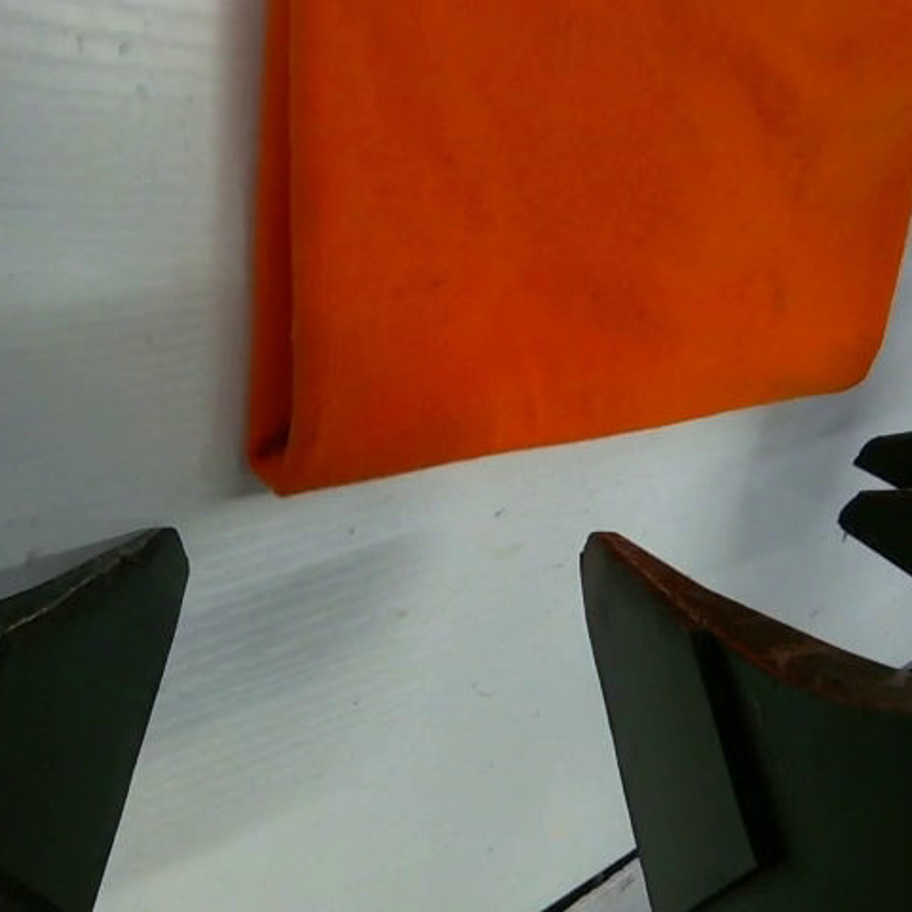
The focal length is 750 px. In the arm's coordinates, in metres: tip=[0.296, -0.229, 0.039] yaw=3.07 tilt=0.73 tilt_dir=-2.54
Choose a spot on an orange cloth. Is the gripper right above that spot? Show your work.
Orange cloth: at (555, 219)
Where the gripper would land: (318, 498)
Gap right in the image ≈ 0.056 m
Gap up in the image ≈ 0.056 m
Image right, in the arm's axes = (cos(yaw), sin(yaw)) = (cos(3.07), sin(3.07)) = (-0.997, 0.072)
Image up, in the arm's axes = (-sin(yaw), cos(yaw)) = (-0.072, -0.997)
Move = gap right × image right + gap up × image up = 0.056 × (-0.997, 0.072) + 0.056 × (-0.072, -0.997) = (-0.060, -0.052) m
New position = tip + move = (0.296, -0.229) + (-0.060, -0.052) = (0.236, -0.281) m
Length of the move = √((-0.060)² + (-0.052)²) = 0.079 m
Lined up (within 0.02 m)? 0.079 ≥ 0.02, so no
